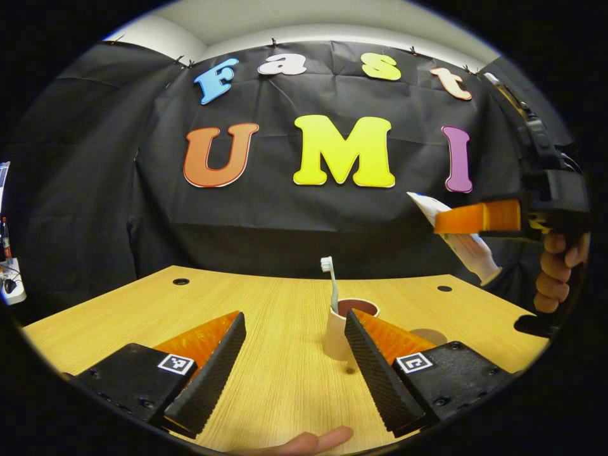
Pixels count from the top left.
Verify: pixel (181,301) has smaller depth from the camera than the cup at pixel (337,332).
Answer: no
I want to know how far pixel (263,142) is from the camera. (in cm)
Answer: 63.7 centimetres
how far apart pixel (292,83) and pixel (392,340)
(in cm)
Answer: 92.2 centimetres
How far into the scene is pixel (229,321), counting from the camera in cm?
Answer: 12.3 centimetres
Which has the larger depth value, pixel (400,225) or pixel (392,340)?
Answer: pixel (400,225)
